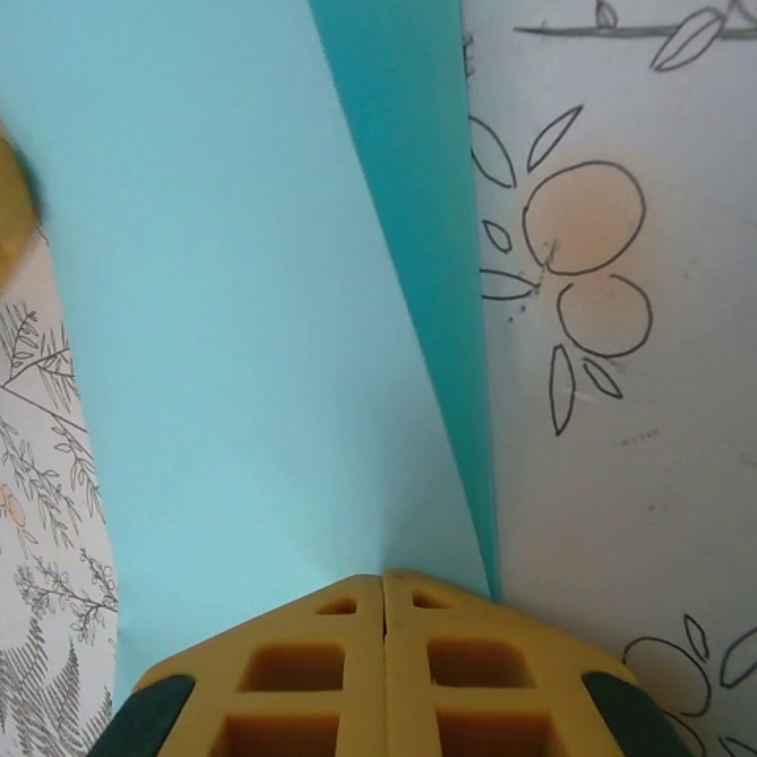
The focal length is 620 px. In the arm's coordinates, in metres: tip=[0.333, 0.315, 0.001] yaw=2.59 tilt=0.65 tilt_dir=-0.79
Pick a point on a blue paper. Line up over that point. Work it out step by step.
Blue paper: pixel (276, 464)
Going straight down, the gripper lands at: (389, 603)
Offset right in the picture ~ -0.020 m
Offset up in the picture ~ 0.018 m
Picture right, in the arm's axes = (cos(yaw), sin(yaw)) = (cos(2.59), sin(2.59)) = (-0.852, 0.524)
Picture up, in the arm's axes = (-sin(yaw), cos(yaw)) = (-0.524, -0.852)
Move = offset right * picture right + offset up * picture up = -0.020 * (-0.852, 0.524) + 0.018 * (-0.524, -0.852) = (0.008, -0.026) m
Goal = tip + move = (0.333, 0.315) + (0.008, -0.026) = (0.341, 0.289) m
Length of the move = sqrt(0.008**2 + (-0.026)**2) = 0.027 m
Lined up before the move (within 0.02 m)? 0.027 >= 0.02, so no
